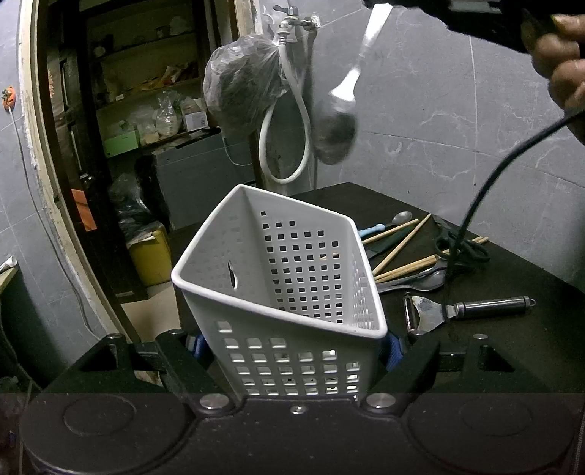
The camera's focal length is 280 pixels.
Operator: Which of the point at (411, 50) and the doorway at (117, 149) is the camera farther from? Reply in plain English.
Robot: Looking at the point at (411, 50) and the doorway at (117, 149), the one further back is the doorway at (117, 149).
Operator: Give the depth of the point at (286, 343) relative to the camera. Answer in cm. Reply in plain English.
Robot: The distance from the camera to the point at (286, 343) is 10.9 cm.
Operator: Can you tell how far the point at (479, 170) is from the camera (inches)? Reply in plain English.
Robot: From where the picture was taken, the point at (479, 170) is about 15.9 in away.
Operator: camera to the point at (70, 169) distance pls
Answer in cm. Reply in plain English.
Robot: In camera coordinates, the point at (70, 169) has a depth of 122.4 cm.
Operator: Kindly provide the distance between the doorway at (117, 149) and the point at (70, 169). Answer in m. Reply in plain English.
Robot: As the crow flies, the doorway at (117, 149) to the point at (70, 169) is 0.451 m.
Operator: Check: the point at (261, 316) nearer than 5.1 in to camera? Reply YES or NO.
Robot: YES
